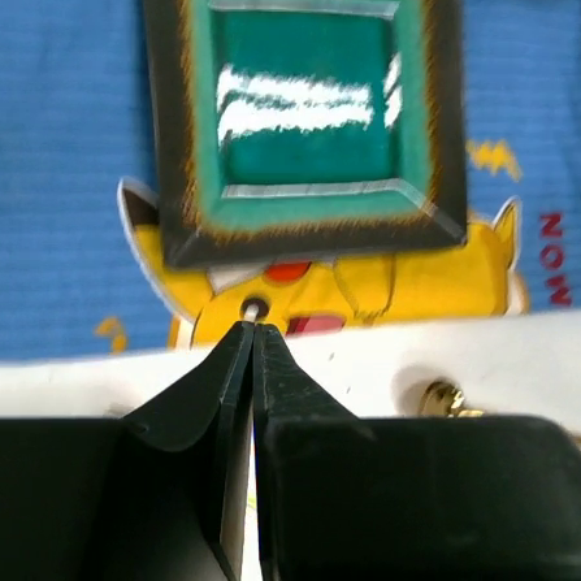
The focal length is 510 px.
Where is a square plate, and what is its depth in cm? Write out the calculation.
Position in the image: (308, 81)
Edges: (156, 112), (460, 101)
Size in the image = √((460 - 156)² + (112 - 101)²) = 304 px
Physical size ≈ 20.1 cm
Depth = focal length × physical size / size in the image = 510 × 20.1 / 304 = 33.7 cm
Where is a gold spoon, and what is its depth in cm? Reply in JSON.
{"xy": [443, 399], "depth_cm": 35.3}
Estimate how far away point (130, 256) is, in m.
0.31
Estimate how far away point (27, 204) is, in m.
0.30
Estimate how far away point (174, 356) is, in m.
0.33
